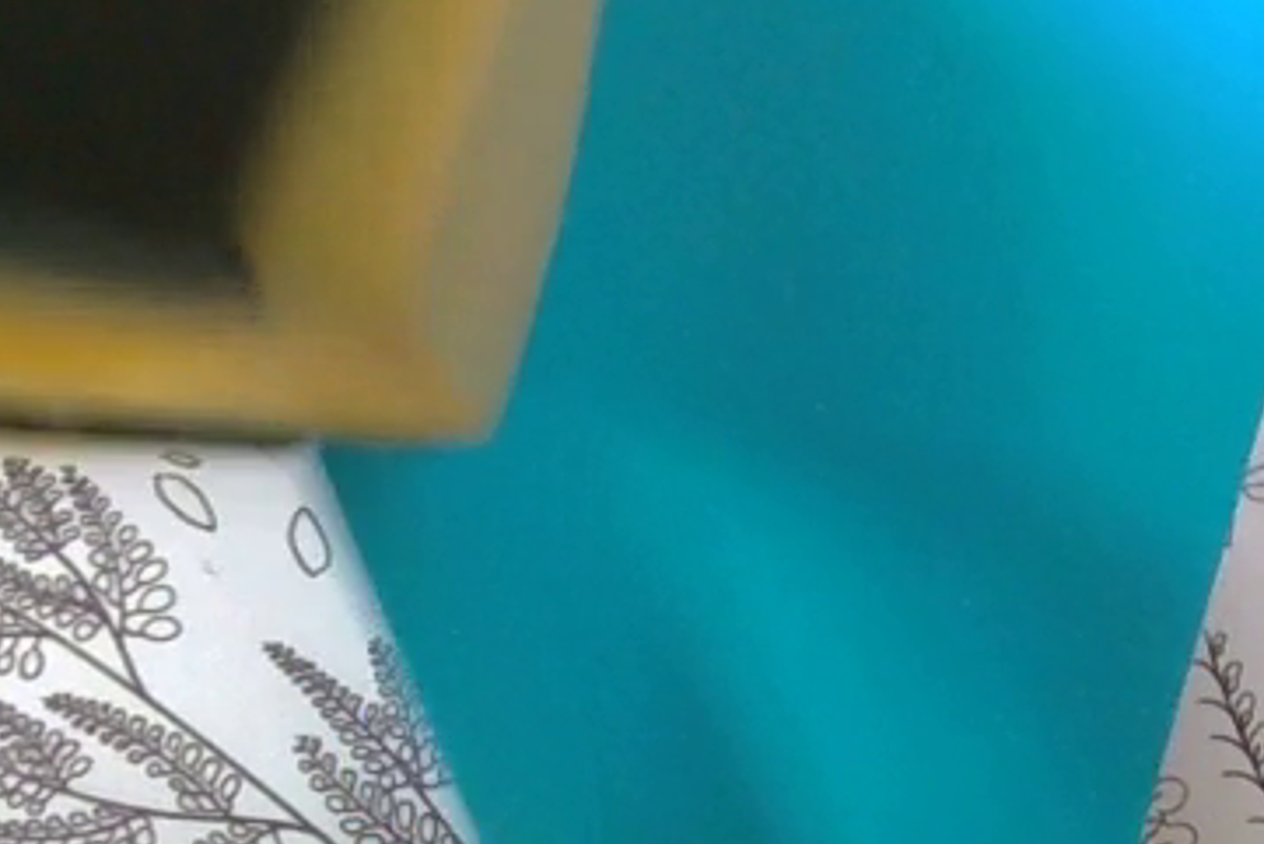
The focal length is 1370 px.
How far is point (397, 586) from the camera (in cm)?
10.9
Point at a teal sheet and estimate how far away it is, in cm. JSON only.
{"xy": [796, 614], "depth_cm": 11.4}
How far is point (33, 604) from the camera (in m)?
0.104
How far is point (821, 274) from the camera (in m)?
0.122
